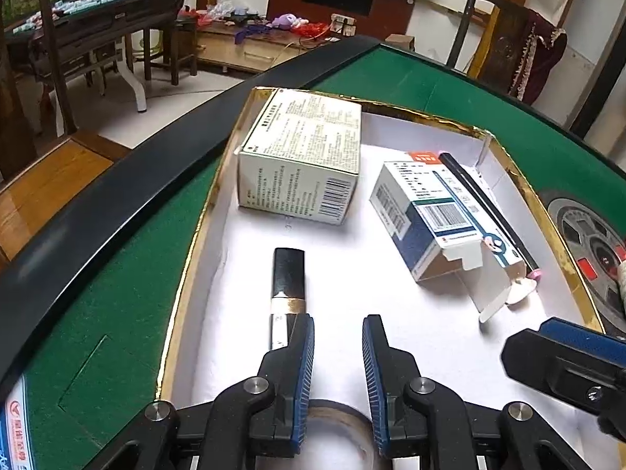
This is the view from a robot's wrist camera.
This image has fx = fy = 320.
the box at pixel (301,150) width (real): 68 millimeters
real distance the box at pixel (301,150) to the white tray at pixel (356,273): 78 millimeters
